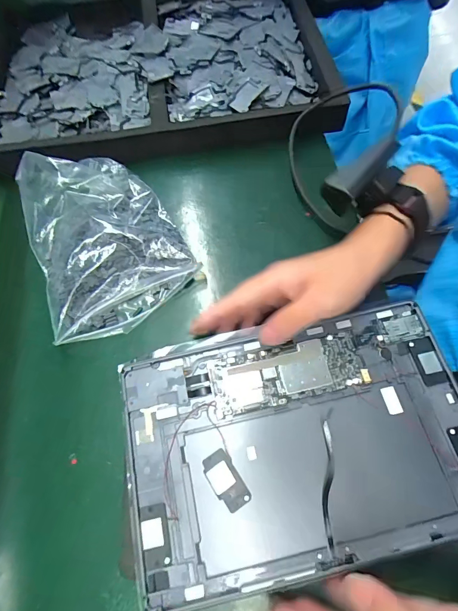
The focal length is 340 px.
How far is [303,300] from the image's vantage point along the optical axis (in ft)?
0.832

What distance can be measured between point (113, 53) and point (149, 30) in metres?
0.061

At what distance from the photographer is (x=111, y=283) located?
330 millimetres

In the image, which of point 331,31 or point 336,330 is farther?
point 331,31

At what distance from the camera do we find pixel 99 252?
12.78 inches

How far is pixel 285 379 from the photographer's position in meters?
0.269

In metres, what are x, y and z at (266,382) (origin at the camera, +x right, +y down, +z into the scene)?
(0.030, 0.062, 0.270)

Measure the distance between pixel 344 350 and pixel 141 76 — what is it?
0.398m

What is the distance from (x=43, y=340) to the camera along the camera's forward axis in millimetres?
330

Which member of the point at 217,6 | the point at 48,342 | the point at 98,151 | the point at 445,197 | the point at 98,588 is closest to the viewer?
the point at 98,588

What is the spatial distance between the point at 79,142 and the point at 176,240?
0.164m

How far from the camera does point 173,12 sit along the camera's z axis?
1.527ft

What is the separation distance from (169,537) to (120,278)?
0.725ft

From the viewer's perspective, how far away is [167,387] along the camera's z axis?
27.0cm

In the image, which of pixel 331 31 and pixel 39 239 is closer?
pixel 39 239

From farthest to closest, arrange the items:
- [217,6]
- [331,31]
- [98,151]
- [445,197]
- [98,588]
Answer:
[331,31], [217,6], [98,151], [445,197], [98,588]

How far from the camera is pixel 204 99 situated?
0.402 m

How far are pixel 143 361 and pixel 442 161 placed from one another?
1.003 ft

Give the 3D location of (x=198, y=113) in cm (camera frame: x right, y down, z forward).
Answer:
(-3.7, -22.9, 40.1)

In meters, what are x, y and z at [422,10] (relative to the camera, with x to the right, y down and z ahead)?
(0.333, -0.508, 0.579)

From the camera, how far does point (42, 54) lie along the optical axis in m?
0.434

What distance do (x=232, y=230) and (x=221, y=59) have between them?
0.779 ft

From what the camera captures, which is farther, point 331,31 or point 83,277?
point 331,31
